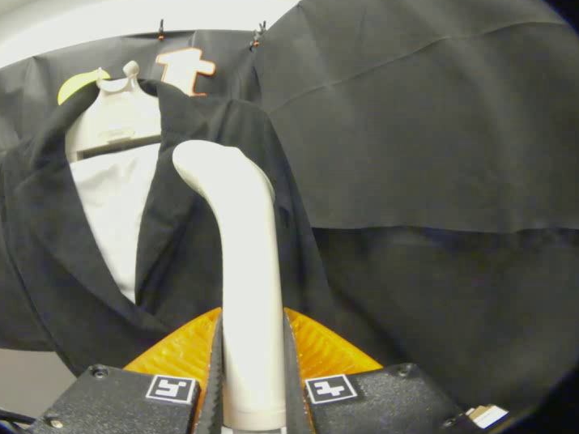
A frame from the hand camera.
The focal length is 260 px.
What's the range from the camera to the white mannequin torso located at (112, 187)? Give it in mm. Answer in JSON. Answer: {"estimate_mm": 241}
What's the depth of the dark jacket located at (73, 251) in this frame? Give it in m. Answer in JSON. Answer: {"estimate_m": 0.202}
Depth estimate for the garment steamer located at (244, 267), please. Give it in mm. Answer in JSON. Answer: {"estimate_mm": 122}
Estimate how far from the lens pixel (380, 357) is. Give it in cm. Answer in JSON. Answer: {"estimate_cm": 68.9}
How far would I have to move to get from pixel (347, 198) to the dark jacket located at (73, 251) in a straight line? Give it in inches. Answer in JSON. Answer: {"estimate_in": 21.5}
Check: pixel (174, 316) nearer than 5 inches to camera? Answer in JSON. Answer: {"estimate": false}
